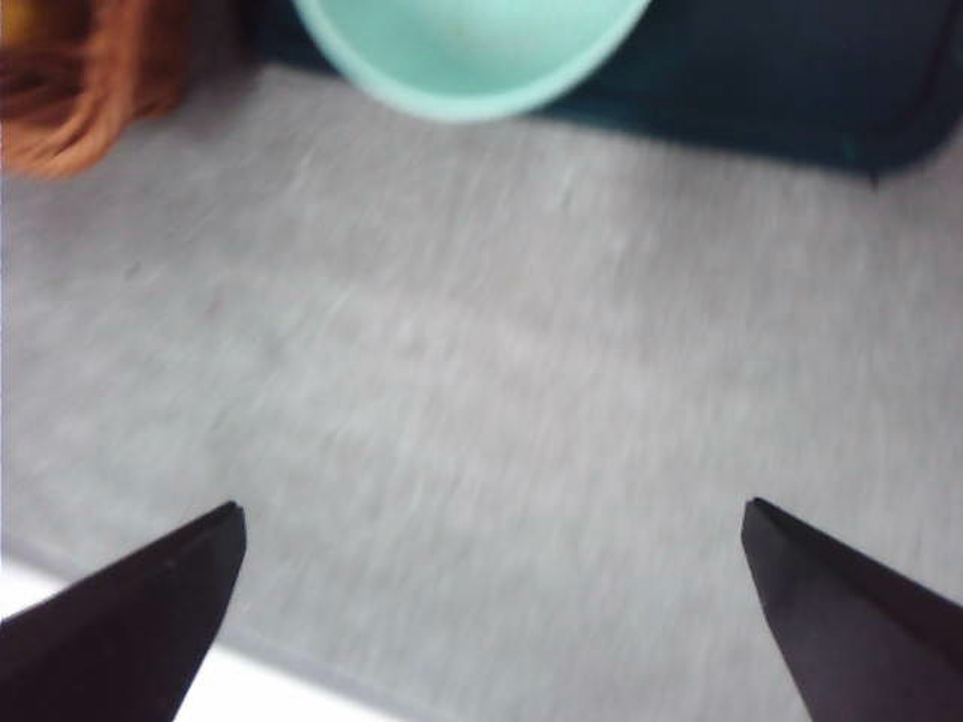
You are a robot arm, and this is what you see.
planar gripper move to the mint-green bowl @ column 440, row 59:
left: 19 millimeters, up: 84 millimeters
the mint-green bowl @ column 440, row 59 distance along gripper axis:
156 millimeters
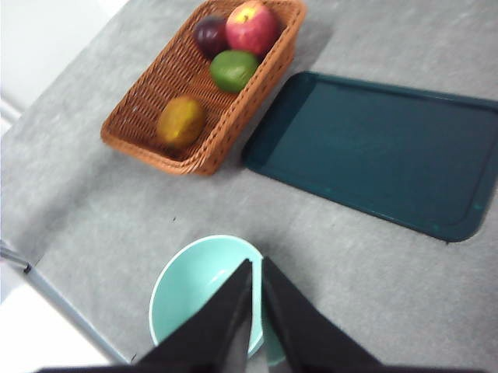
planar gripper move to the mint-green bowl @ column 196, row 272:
left: 63 millimeters, down: 148 millimeters
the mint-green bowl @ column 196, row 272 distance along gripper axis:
208 millimeters
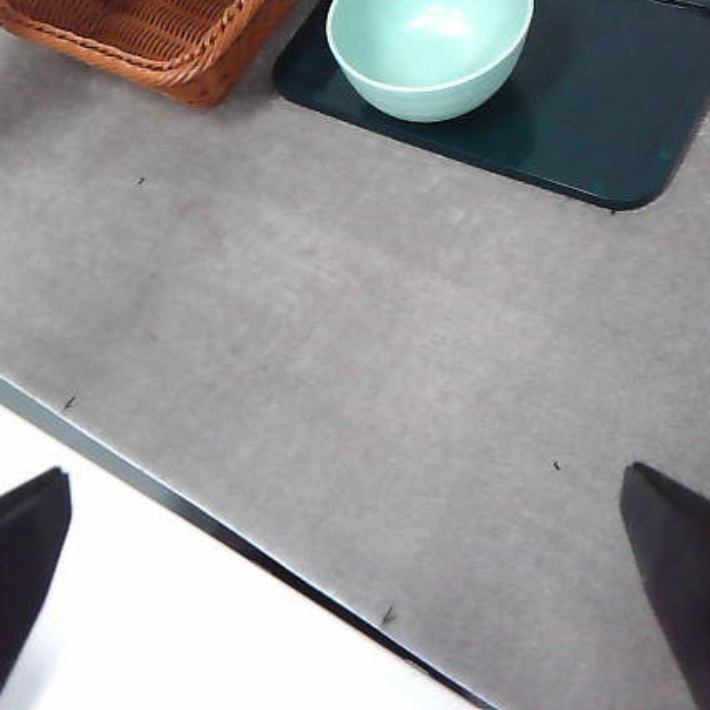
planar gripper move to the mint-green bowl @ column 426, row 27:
right: 53 millimeters, up: 66 millimeters
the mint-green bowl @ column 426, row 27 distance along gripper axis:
422 millimeters
